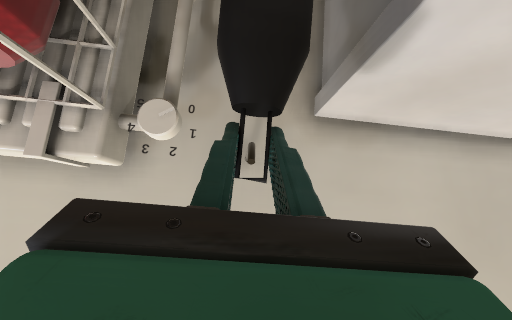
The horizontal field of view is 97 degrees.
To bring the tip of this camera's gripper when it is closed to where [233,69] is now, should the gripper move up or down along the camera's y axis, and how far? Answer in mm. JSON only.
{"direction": "up", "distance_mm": 47}

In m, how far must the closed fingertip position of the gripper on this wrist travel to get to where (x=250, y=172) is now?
0.122

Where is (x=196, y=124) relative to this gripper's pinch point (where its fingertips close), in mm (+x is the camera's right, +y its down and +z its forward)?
(-83, -30, 120)

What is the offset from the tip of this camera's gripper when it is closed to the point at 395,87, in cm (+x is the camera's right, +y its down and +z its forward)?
(14.7, -5.4, 2.9)

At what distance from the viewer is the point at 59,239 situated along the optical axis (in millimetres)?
61

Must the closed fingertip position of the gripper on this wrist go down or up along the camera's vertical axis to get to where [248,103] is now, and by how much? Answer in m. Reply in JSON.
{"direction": "up", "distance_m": 0.023}

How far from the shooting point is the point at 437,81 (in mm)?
220

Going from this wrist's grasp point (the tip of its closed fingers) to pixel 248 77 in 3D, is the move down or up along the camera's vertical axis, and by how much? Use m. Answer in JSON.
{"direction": "up", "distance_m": 0.041}

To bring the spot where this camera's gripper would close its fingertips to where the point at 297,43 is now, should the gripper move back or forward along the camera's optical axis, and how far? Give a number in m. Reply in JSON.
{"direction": "back", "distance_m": 0.039}

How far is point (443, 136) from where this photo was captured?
36.1 cm

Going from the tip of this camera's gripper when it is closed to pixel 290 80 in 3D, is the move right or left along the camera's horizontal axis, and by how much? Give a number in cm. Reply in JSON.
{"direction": "right", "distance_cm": 3.0}

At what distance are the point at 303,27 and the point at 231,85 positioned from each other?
0.068 meters

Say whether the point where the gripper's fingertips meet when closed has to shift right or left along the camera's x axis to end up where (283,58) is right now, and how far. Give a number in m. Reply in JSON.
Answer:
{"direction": "right", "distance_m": 0.023}

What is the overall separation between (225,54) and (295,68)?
0.180 ft

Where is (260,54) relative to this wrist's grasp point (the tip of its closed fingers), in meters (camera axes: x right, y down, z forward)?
(0.006, -0.056, -0.041)

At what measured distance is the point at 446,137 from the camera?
36.1 cm

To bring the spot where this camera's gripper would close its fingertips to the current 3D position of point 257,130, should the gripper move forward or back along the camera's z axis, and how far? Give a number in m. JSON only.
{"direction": "forward", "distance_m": 0.127}

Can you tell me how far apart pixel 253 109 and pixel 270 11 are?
7.0 centimetres

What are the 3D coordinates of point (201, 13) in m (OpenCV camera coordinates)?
(-0.086, -0.230, 0.358)

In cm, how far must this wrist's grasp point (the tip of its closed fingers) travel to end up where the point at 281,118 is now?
14.6
